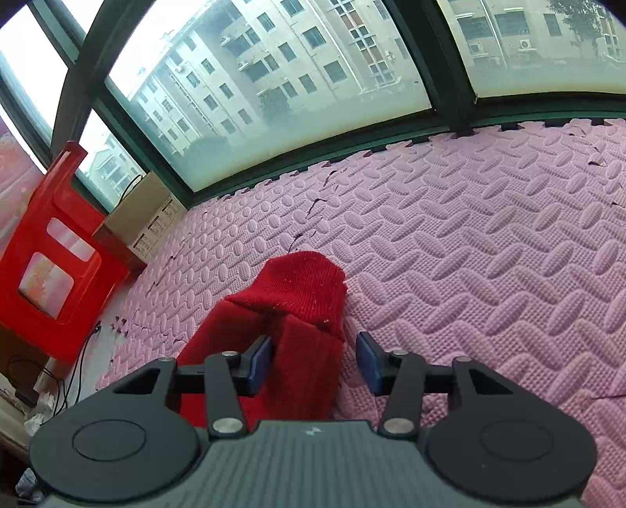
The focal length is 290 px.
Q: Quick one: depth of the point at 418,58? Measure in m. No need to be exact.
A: About 0.24 m from the camera.
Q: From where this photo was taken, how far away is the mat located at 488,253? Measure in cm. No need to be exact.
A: Roughly 16 cm.
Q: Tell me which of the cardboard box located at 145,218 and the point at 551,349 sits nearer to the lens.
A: Looks like the point at 551,349.
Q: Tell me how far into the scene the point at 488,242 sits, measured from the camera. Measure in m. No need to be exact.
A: The point at 488,242 sits about 0.16 m away.
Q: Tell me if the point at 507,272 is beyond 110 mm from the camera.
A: yes
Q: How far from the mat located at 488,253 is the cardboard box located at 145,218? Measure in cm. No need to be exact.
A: Just about 59 cm.
